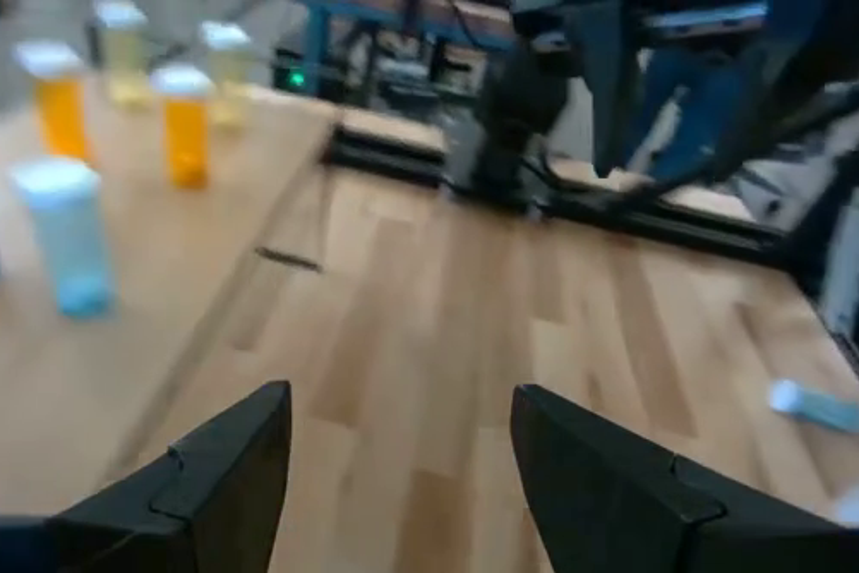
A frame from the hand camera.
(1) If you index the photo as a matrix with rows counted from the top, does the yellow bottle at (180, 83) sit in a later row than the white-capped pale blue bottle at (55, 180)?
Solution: no
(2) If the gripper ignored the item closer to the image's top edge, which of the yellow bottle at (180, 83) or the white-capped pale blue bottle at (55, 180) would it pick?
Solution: the white-capped pale blue bottle
